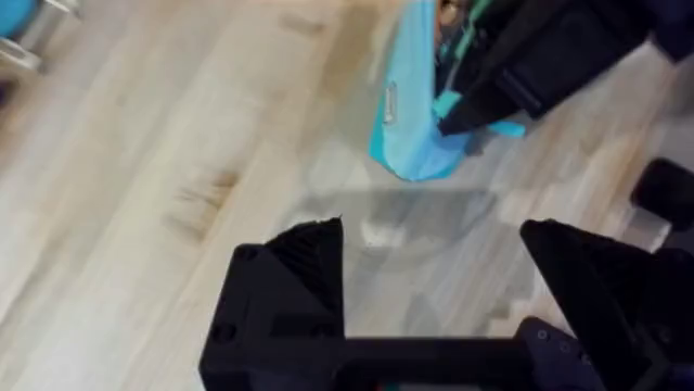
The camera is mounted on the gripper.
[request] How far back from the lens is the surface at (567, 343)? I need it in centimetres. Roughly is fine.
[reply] 33 centimetres
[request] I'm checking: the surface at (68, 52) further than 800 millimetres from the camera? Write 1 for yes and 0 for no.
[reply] 0
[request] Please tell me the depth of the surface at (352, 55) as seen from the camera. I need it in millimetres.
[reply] 376 millimetres
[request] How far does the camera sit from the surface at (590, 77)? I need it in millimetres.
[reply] 171 millimetres
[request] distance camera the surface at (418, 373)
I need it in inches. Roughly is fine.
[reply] 4 inches
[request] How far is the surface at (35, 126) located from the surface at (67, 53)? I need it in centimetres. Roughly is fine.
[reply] 8 centimetres
